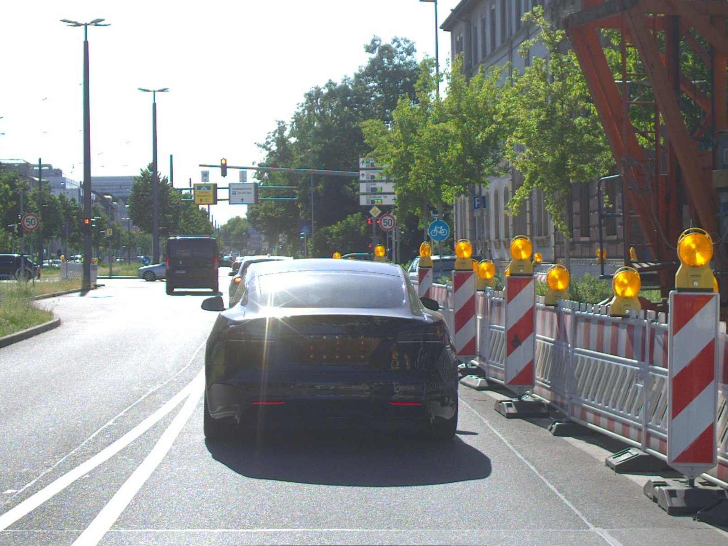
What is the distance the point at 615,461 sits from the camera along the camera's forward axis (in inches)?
455

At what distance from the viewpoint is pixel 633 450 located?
1220cm

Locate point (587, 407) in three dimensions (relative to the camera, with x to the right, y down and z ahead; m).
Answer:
(1.85, 1.10, 12.92)

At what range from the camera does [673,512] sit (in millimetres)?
9284

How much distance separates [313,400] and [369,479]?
0.83 meters

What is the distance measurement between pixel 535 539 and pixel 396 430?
118 inches

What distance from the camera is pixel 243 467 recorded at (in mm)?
10911

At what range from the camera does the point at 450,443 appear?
472 inches

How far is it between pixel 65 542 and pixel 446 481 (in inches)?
124

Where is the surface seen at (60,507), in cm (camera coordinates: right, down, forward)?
(-178, 137, 914)

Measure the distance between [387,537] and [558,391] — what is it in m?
6.28

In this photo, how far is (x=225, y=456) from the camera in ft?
37.9

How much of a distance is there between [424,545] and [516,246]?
54.0 meters

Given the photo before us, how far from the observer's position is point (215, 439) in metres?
11.8

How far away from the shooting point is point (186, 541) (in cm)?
827

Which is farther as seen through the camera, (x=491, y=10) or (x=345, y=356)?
(x=491, y=10)

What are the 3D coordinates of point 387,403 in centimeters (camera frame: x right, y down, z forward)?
(17, 94, 1124)

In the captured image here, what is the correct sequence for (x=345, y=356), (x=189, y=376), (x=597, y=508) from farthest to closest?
(x=189, y=376)
(x=345, y=356)
(x=597, y=508)

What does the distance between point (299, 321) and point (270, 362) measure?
406 millimetres

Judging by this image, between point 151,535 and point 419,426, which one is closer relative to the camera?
point 151,535

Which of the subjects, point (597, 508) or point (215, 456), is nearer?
point (597, 508)

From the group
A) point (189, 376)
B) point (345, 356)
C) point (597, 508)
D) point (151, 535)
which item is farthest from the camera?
point (189, 376)

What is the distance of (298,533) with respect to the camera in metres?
8.58
